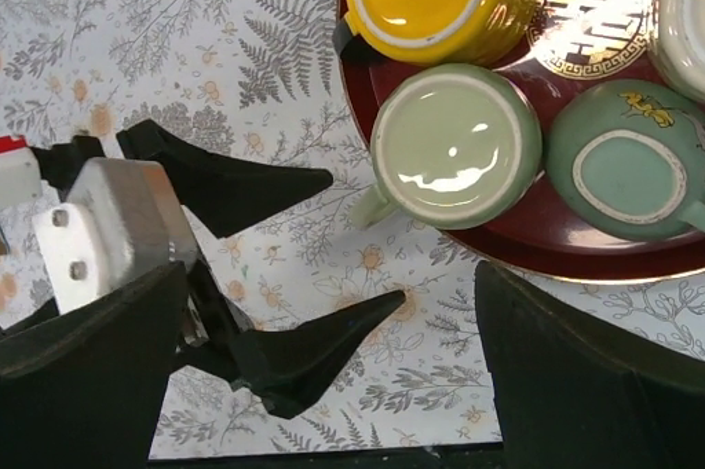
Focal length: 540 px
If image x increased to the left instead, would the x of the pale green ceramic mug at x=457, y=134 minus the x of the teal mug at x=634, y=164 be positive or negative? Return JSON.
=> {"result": "positive"}
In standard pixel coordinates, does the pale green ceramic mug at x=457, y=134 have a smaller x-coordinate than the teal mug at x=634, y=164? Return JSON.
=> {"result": "yes"}
